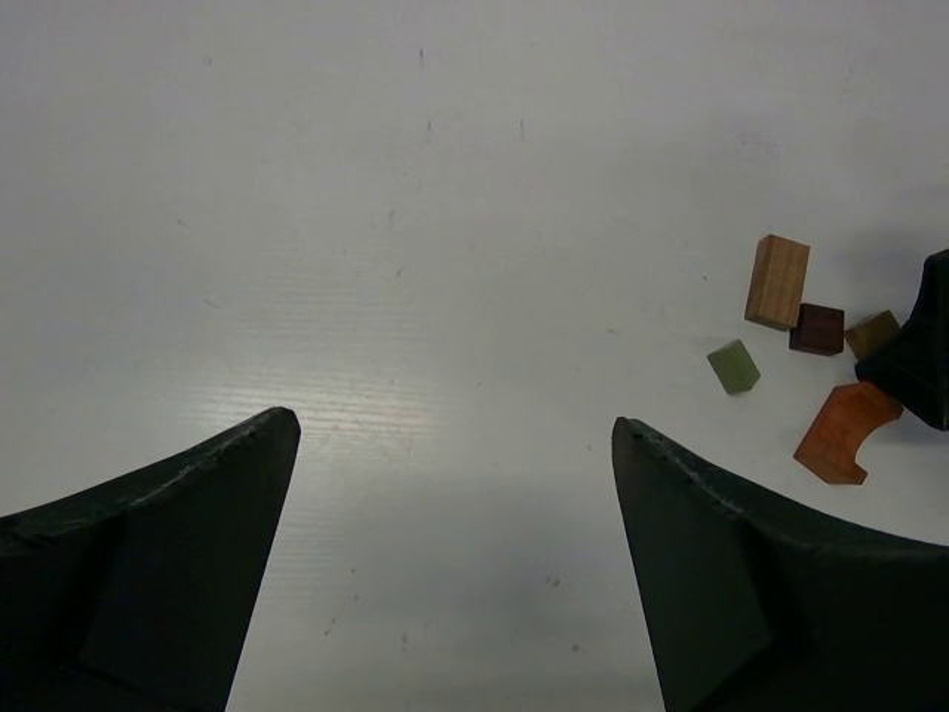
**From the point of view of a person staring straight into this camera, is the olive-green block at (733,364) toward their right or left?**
Left

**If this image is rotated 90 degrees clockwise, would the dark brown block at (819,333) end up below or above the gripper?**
Below

